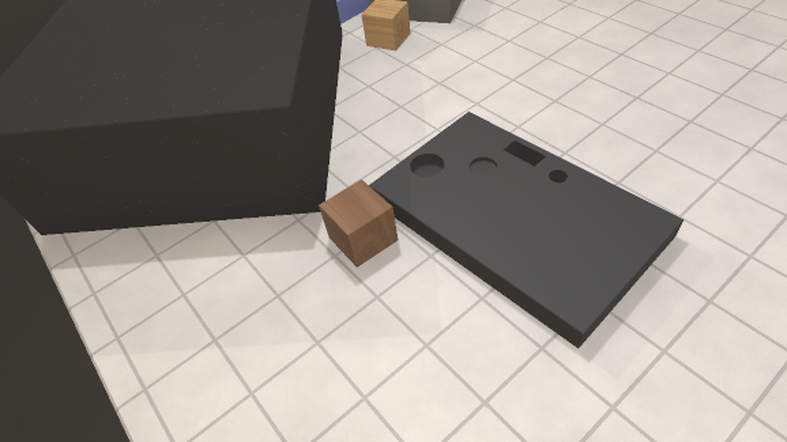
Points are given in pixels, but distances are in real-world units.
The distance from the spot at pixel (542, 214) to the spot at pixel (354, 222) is 121 millimetres.
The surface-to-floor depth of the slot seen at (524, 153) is 15 millimetres.
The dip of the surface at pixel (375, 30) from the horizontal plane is 90°.
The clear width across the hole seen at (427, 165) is 25 millimetres.
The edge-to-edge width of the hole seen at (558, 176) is 13 millimetres.
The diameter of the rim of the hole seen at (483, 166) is 20 millimetres.
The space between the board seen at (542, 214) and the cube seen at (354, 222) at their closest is 9 millimetres.
